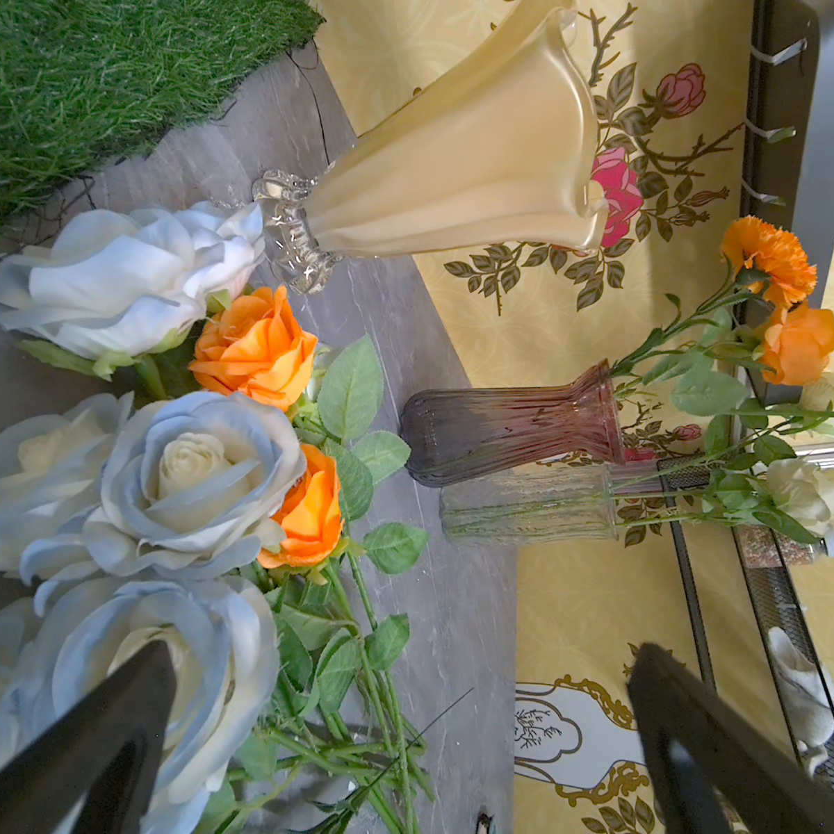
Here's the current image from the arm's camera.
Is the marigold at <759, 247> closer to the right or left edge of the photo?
Right.
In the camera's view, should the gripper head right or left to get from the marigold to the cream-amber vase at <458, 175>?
Left.
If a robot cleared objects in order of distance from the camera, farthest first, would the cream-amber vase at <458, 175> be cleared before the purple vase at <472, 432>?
No.
